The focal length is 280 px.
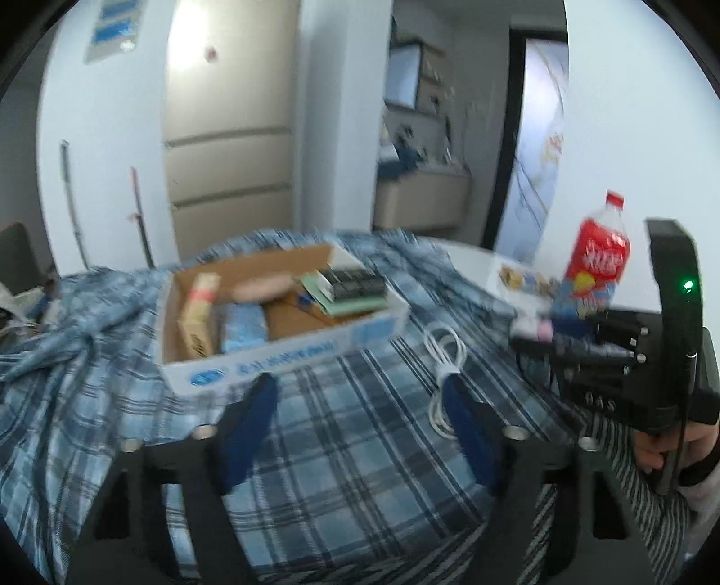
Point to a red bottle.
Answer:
(599,252)

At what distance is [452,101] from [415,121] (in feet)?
1.481

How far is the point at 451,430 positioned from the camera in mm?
198

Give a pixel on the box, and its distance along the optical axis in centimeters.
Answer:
(288, 356), 22.7 centimeters

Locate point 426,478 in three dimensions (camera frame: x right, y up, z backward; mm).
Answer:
(47, -124, -163)

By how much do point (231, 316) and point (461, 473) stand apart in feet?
0.829

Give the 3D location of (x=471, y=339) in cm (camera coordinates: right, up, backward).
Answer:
(12.8, -4.2, -29.9)

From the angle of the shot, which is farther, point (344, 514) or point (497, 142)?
point (497, 142)

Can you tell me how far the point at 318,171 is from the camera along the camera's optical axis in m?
1.373

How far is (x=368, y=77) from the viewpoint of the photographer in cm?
100.8

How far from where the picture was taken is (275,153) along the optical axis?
96.3 cm

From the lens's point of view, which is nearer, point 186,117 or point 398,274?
point 398,274

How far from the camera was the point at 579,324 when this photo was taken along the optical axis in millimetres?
169

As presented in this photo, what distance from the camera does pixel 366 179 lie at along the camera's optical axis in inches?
52.63

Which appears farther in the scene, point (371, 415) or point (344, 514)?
point (371, 415)

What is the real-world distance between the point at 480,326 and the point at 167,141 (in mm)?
1122

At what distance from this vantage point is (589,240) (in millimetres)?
272

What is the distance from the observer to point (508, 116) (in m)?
1.419

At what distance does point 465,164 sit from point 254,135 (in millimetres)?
1558

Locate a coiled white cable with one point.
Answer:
(443,356)
